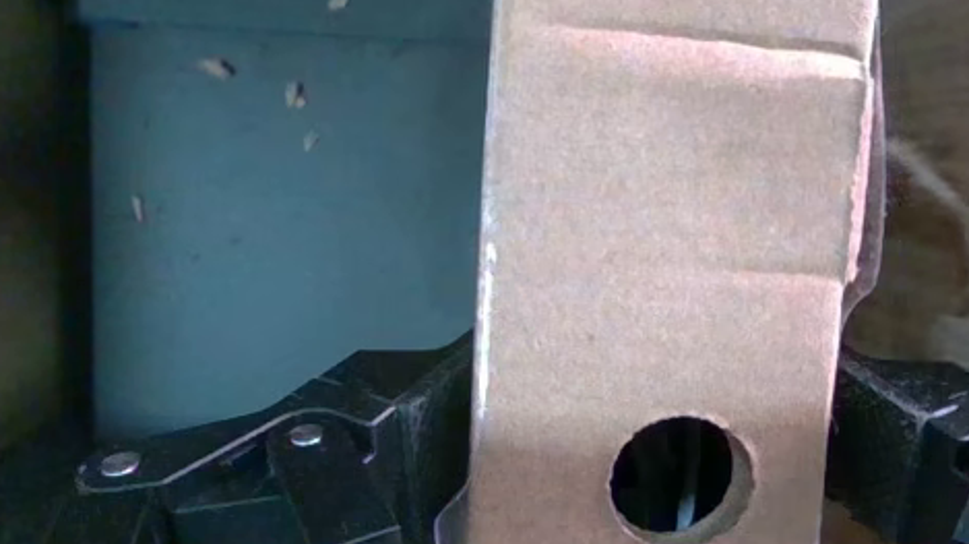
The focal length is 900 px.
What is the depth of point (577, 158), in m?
0.123
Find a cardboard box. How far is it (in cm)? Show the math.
Pixel: (684, 123)
Endpoints: (483, 248), (854, 273)
Size in pixels = √((854 − 483)² + (273 − 248)²) = 372 px
True size ≈ 5.2 cm
Distance = focal length × true size ÷ size in pixels = 900 × 5.2 ÷ 372 = 12.6 cm
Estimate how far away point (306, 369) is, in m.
0.371
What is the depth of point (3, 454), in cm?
36.1
